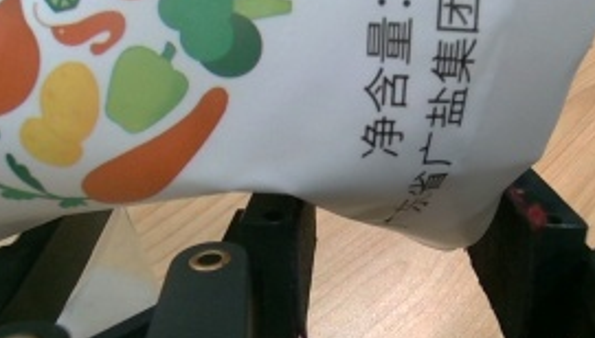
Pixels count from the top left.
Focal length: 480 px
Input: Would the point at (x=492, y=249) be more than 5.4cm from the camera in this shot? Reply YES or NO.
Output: YES
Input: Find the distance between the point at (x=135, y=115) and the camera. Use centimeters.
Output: roughly 6.2cm
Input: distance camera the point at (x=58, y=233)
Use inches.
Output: roughly 3.3in
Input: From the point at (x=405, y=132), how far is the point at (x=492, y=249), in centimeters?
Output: roughly 3.5cm
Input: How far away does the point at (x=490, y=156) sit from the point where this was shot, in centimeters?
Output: roughly 6.1cm
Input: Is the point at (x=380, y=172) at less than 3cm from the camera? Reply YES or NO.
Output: NO
